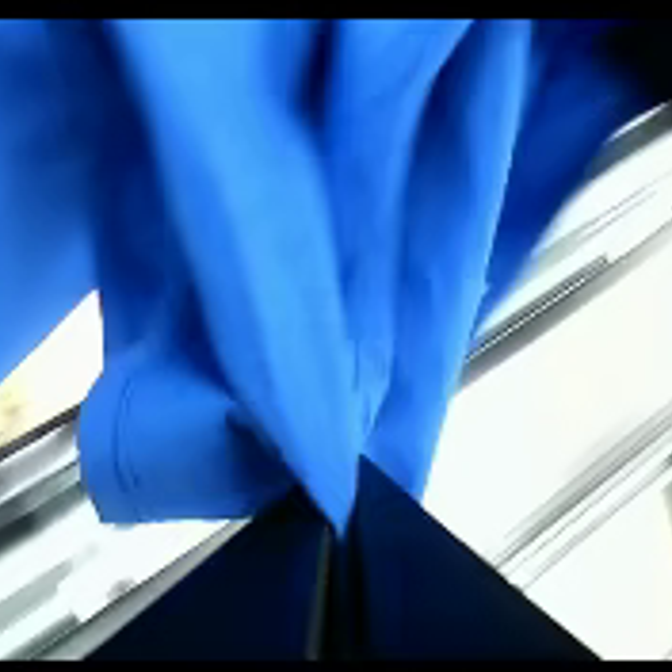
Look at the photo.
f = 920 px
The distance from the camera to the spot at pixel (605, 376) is 38.7 cm.
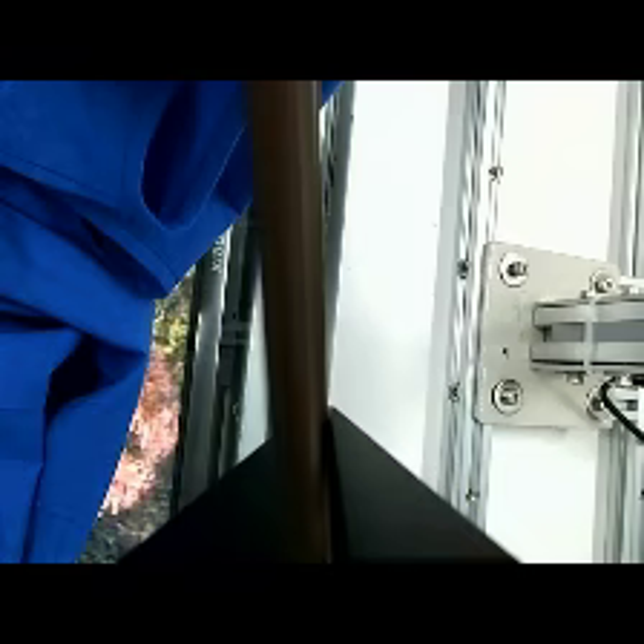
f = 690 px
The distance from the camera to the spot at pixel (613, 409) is 39.4 cm.
